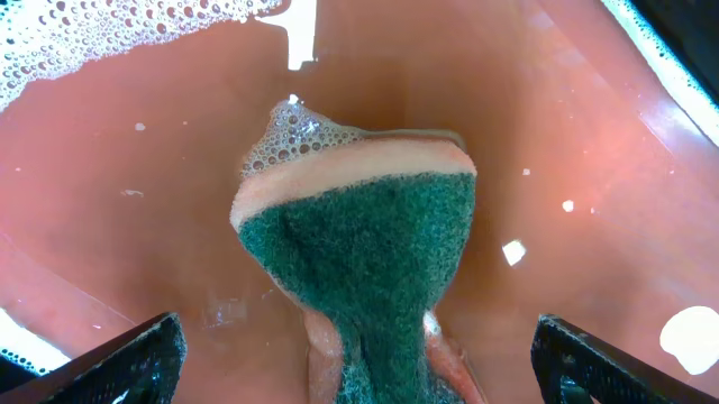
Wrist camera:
Question: To point my fingers straight at the sponge seen at (361, 235), up or down in my image?
Answer: up

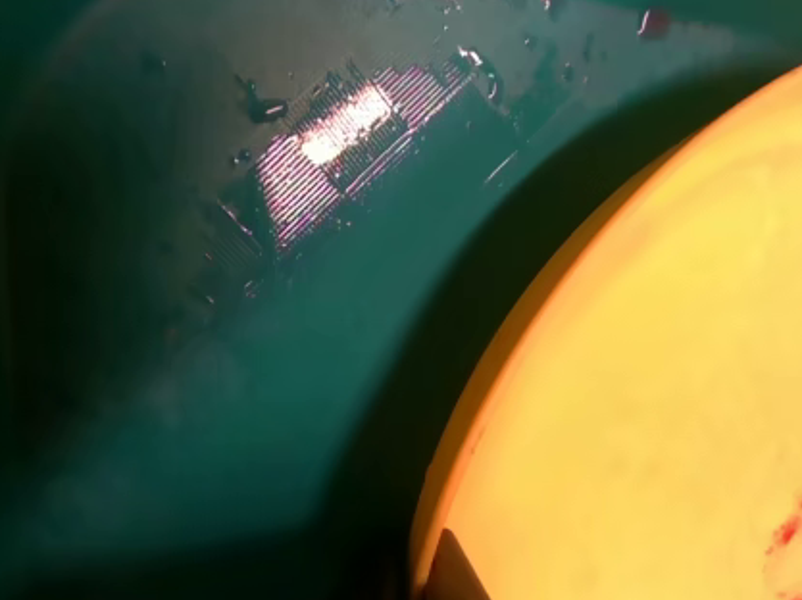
Question: To point my fingers straight at the tray seen at (172, 337), up or down in my image?
Answer: up

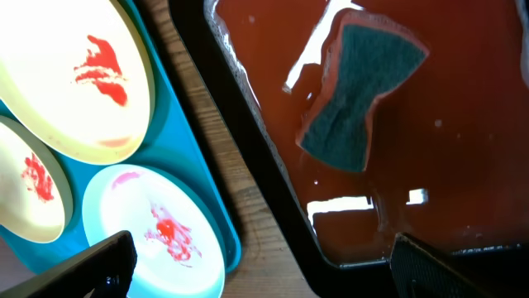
Question: To point my fingers straight at the sponge seen at (360, 94), up or down in my image?
Answer: up

